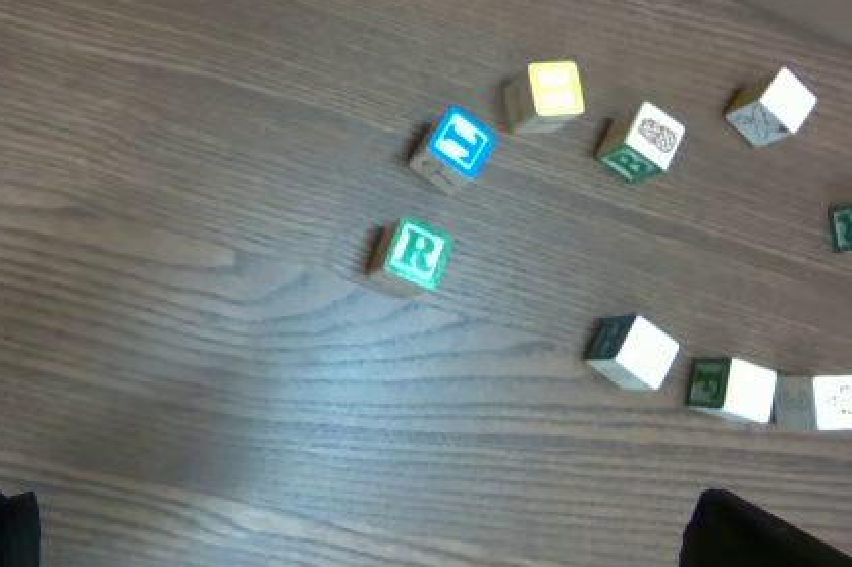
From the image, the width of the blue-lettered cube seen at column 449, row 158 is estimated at 32 mm.
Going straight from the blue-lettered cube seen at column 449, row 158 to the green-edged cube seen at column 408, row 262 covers 60 mm.
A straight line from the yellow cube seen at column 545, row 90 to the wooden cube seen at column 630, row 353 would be 150 mm long.
